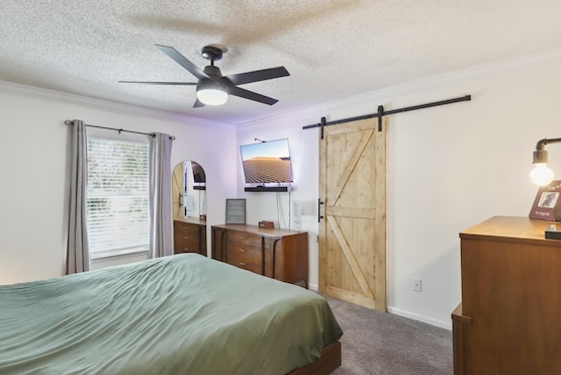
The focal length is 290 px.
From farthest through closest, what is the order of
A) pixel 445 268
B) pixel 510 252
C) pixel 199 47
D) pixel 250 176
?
pixel 250 176
pixel 445 268
pixel 199 47
pixel 510 252

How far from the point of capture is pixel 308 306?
1934mm

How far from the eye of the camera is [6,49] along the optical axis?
2421 mm

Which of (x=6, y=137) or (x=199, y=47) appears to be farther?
(x=6, y=137)

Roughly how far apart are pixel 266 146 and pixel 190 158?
1.22 m

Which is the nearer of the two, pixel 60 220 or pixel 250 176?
pixel 60 220

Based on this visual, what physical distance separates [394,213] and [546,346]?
6.66ft

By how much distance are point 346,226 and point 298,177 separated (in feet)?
3.33

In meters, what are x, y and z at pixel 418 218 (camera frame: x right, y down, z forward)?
(1.47, 0.33, 3.00)

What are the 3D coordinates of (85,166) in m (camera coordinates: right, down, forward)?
(-2.31, -0.25, 3.59)

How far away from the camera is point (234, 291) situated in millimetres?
2080

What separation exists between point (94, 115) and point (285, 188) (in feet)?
8.60

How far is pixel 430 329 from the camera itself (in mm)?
2813

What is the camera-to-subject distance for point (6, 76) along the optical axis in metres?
3.01

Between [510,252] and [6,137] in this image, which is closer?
[510,252]

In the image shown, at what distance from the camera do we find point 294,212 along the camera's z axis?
4.21 meters

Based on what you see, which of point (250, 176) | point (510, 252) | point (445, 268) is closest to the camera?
point (510, 252)

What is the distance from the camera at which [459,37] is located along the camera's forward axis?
2.10 metres

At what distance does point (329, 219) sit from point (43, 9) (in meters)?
3.23

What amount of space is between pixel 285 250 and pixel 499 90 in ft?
9.30

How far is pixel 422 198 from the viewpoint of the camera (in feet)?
9.78

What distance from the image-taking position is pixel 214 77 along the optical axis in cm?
218

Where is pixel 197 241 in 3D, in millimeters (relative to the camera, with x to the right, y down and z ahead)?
(-1351, 881, 4875)
